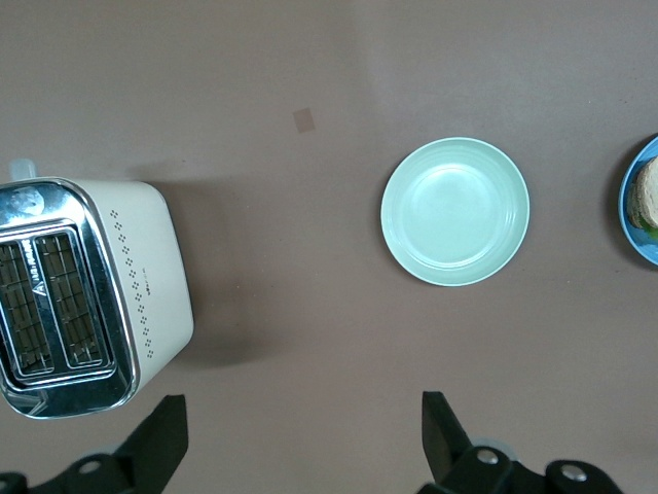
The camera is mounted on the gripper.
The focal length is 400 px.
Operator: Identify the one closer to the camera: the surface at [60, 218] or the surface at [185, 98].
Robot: I'd say the surface at [60, 218].
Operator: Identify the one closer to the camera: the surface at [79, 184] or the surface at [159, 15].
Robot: I'd say the surface at [79, 184].
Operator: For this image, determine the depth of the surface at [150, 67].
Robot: The depth is 53 cm.
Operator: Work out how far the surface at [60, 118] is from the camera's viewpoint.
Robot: 55 cm.
